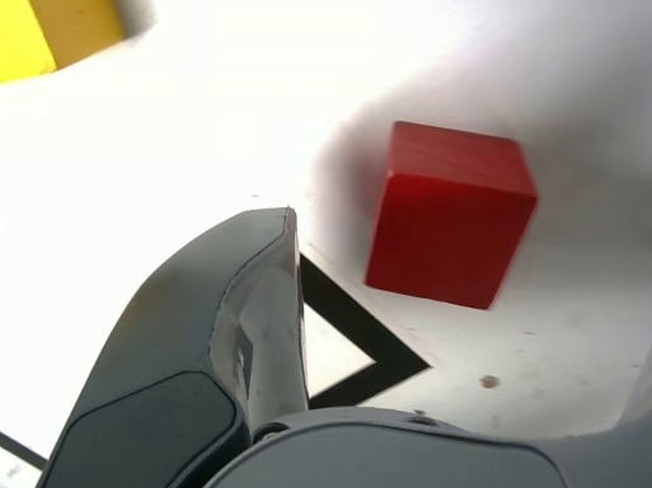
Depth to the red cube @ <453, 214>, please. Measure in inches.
It's about 5.3 in away.

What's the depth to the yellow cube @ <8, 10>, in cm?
Depth: 12.6 cm.

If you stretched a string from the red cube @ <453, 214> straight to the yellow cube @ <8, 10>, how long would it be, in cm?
~12.8 cm

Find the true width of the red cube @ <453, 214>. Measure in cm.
4.0 cm, roughly.

